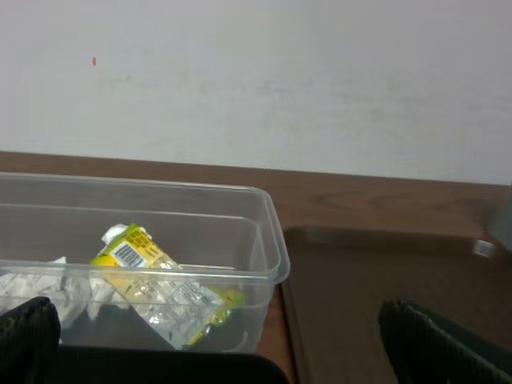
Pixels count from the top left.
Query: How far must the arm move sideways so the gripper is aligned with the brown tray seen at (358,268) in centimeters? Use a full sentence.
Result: The side-to-side move that centers the gripper on the brown tray seen at (358,268) is 16.3 centimetres to the right.
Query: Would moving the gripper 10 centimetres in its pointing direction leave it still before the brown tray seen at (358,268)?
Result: yes
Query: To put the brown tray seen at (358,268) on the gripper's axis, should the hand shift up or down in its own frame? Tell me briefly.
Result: Move down.
